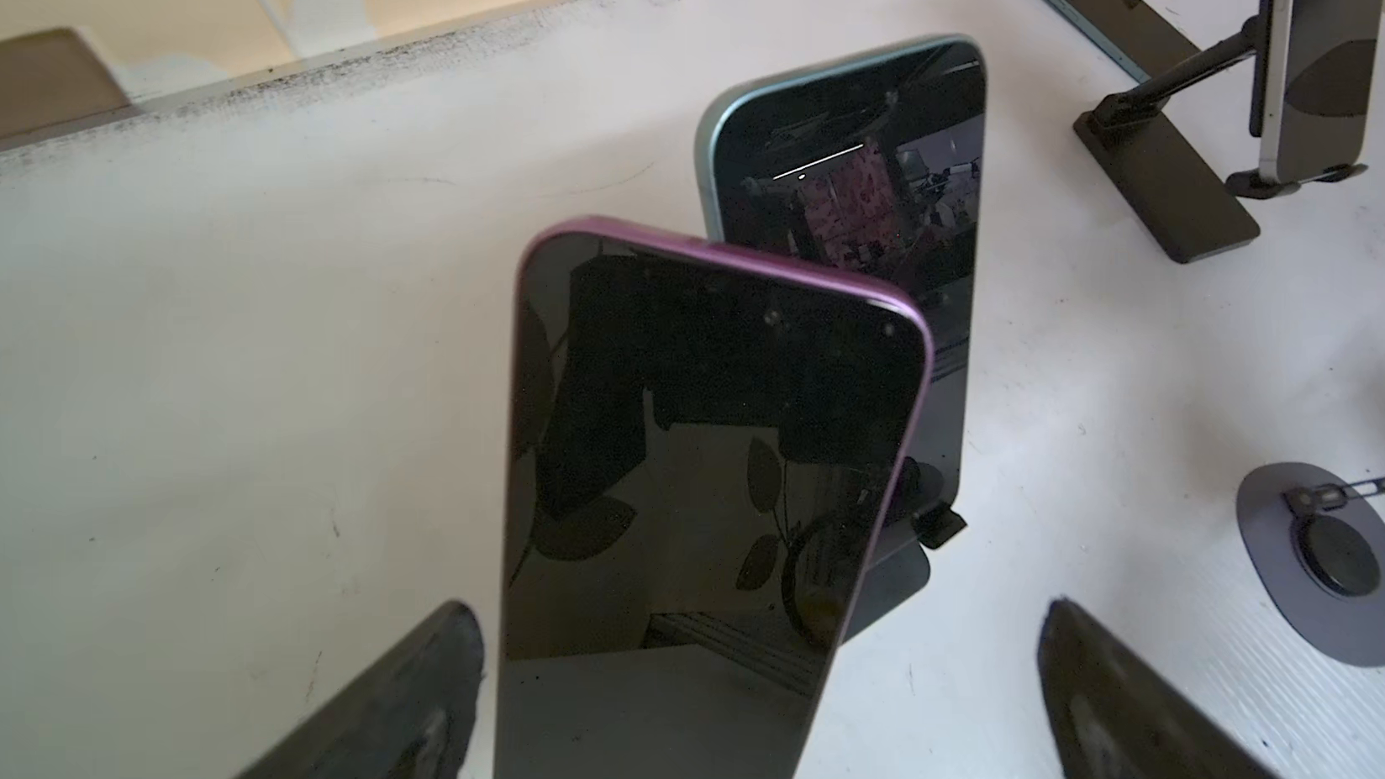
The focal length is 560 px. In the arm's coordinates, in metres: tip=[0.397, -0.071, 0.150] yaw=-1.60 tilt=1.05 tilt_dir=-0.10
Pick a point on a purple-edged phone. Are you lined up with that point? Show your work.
Purple-edged phone: pixel (699, 473)
Going straight down, the gripper lands at: (751, 638)
Error right in the picture ≈ -0.012 m
Error up in the picture ≈ 0.023 m
Picture right, in the arm's axes = (cos(yaw), sin(yaw)) = (cos(-1.60), sin(-1.60)) = (-0.029, -1.000)
Picture up, in the arm's axes = (-sin(yaw), cos(yaw)) = (1.000, -0.029)
Move = error right · picture right + error up · picture up = -0.012 · (-0.029, -1.000) + 0.023 · (1.000, -0.029) = (0.023, 0.011) m
Target = tip + move = (0.397, -0.071) + (0.023, 0.011) = (0.420, -0.060) m
Distance to move = √(0.023² + 0.011²) = 0.025 m
Lined up (within 0.02 m)? 0.025 ≥ 0.02, so no
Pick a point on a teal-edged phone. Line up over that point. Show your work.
Teal-edged phone: pixel (848, 202)
Going straight down, the gripper lands at: (751, 638)
Error right in the picture ≈ 0.016 m
Error up in the picture ≈ 0.074 m
Picture right, in the arm's axes = (cos(yaw), sin(yaw)) = (cos(-1.60), sin(-1.60)) = (-0.029, -1.000)
Picture up, in the arm's axes = (-sin(yaw), cos(yaw)) = (1.000, -0.029)
Move = error right · picture right + error up · picture up = 0.016 · (-0.029, -1.000) + 0.074 · (1.000, -0.029) = (0.074, -0.018) m
Target = tip + move = (0.397, -0.071) + (0.074, -0.018) = (0.471, -0.089) m
Distance to move = √(0.074² + (-0.018)²) = 0.076 m
Lined up before the move (within 0.02 m)? 0.076 ≥ 0.02, so no
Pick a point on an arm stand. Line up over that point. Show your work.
Arm stand: pixel (1169, 186)
Going straight down, the gripper lands at: (751, 638)
Error right in the picture ≈ 0.273 m
Error up in the picture ≈ 0.246 m
Picture right, in the arm's axes = (cos(yaw), sin(yaw)) = (cos(-1.60), sin(-1.60)) = (-0.029, -1.000)
Picture up, in the arm's axes = (-sin(yaw), cos(yaw)) = (1.000, -0.029)
Move = error right · picture right + error up · picture up = 0.273 · (-0.029, -1.000) + 0.246 · (1.000, -0.029) = (0.238, -0.280) m
Target = tip + move = (0.397, -0.071) + (0.238, -0.280) = (0.635, -0.351) m
Distance to move = √(0.238² + (-0.280)²) = 0.367 m
Lined up before the move (within 0.02 m)? 0.367 ≥ 0.02, so no
